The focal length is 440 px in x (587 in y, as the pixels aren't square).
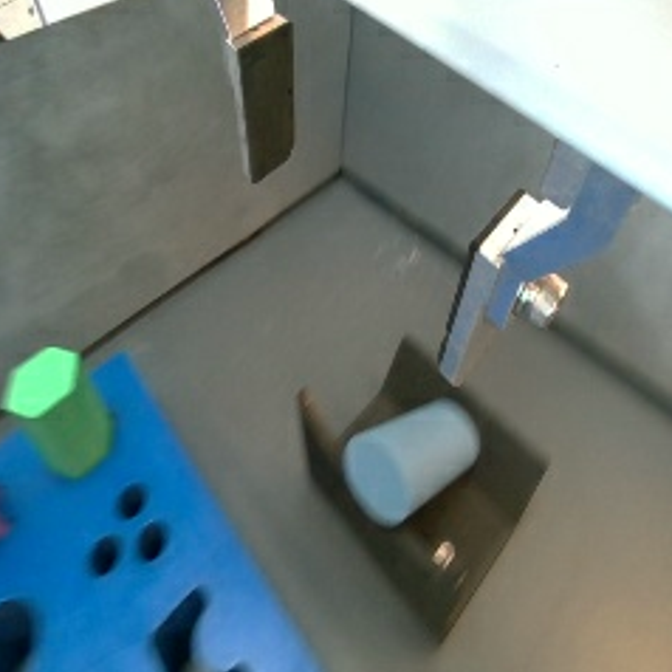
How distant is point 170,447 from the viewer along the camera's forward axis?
11.16 inches

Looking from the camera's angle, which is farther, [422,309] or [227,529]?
[422,309]

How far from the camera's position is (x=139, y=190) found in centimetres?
41.6

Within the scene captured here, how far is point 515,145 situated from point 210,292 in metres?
0.31

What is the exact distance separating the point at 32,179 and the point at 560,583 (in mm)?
470

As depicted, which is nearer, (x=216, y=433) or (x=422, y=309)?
(x=216, y=433)

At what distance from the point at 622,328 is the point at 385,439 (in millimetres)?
236

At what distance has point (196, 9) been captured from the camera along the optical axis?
446 mm

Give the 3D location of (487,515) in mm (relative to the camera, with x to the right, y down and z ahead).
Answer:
(100, 90, 296)

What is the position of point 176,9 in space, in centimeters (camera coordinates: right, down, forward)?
(-16.1, -24.7, 43.7)

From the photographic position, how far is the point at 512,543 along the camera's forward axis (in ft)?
0.96

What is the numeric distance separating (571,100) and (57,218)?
1.403 feet

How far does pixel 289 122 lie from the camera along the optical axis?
14.6 centimetres

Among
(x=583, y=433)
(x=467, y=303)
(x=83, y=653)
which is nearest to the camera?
(x=467, y=303)

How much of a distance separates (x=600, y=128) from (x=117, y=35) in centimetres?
46.6

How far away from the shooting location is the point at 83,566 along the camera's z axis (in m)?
0.24

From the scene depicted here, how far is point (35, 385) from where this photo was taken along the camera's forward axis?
9.81 inches

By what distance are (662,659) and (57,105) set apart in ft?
1.77

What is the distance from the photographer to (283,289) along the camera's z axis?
0.43 metres

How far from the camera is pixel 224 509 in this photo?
31.3 centimetres

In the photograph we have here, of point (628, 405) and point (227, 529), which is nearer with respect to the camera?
point (227, 529)

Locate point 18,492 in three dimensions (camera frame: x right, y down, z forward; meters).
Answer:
(-0.200, 0.074, 0.271)

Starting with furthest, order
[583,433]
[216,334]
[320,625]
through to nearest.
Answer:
1. [216,334]
2. [583,433]
3. [320,625]
